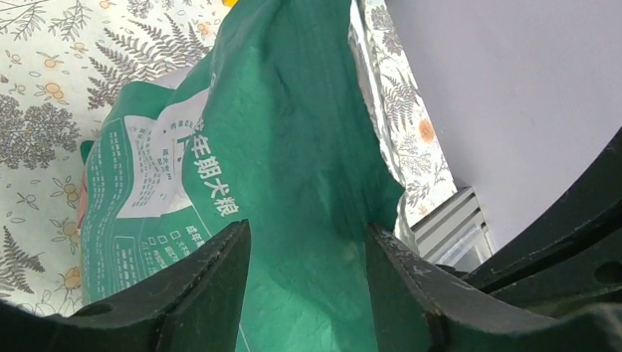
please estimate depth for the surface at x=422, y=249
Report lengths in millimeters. 676 millimetres
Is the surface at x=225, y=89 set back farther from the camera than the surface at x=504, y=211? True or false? false
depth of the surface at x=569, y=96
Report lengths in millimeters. 633 millimetres
